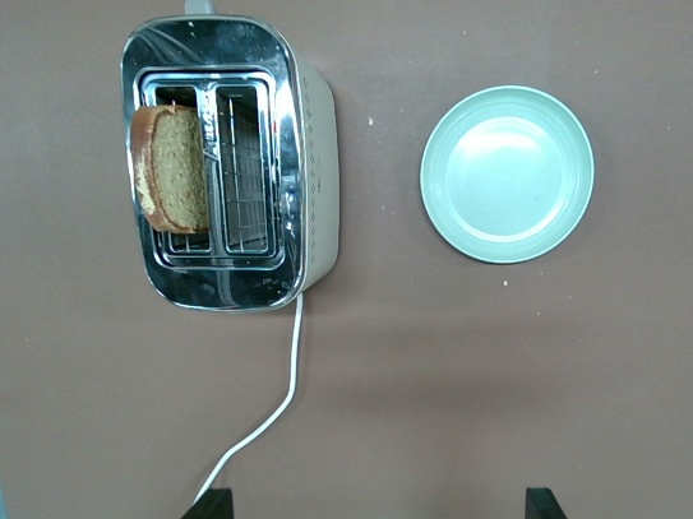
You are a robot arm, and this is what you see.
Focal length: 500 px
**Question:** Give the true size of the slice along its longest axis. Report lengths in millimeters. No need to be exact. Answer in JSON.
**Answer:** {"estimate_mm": 102}

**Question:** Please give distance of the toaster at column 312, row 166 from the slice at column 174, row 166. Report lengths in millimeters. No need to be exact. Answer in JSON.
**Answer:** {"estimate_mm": 116}

